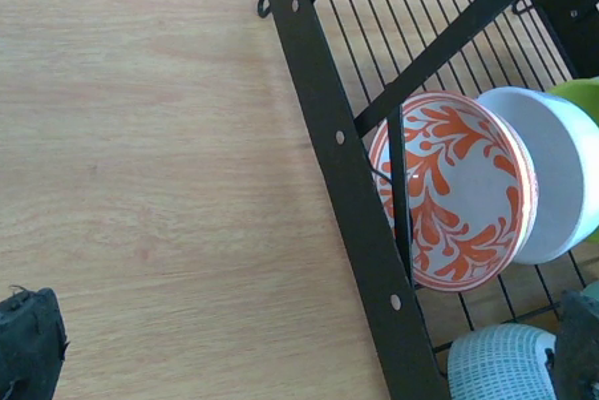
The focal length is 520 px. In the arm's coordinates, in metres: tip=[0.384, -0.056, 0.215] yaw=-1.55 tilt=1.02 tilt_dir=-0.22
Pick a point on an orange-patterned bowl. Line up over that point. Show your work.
Orange-patterned bowl: pixel (470, 170)
Going straight down, the gripper lands at: (154, 390)
Error right in the image ≈ 0.170 m
Error up in the image ≈ 0.129 m
Image right, in the arm's axes = (cos(yaw), sin(yaw)) = (cos(-1.55), sin(-1.55)) = (0.021, -1.000)
Image up, in the arm's axes = (-sin(yaw), cos(yaw)) = (1.000, 0.021)
Move = error right · image right + error up · image up = 0.170 · (0.021, -1.000) + 0.129 · (1.000, 0.021) = (0.133, -0.167) m
Target = tip + move = (0.384, -0.056) + (0.133, -0.167) = (0.517, -0.223) m
Distance to move = √(0.133² + (-0.167)²) = 0.213 m
Lined up already (within 0.02 m)? 0.213 ≥ 0.02, so no
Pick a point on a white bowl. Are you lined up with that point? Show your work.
White bowl: pixel (567, 146)
Going straight down, the gripper lands at: (154, 390)
Error right in the image ≈ 0.191 m
Error up in the image ≈ 0.123 m
Image right, in the arm's axes = (cos(yaw), sin(yaw)) = (cos(-1.55), sin(-1.55)) = (0.021, -1.000)
Image up, in the arm's axes = (-sin(yaw), cos(yaw)) = (1.000, 0.021)
Move = error right · image right + error up · image up = 0.191 · (0.021, -1.000) + 0.123 · (1.000, 0.021) = (0.127, -0.188) m
Target = tip + move = (0.384, -0.056) + (0.127, -0.188) = (0.511, -0.244) m
Distance to move = √(0.127² + (-0.188)²) = 0.227 m
Lined up (within 0.02 m)? 0.227 ≥ 0.02, so no
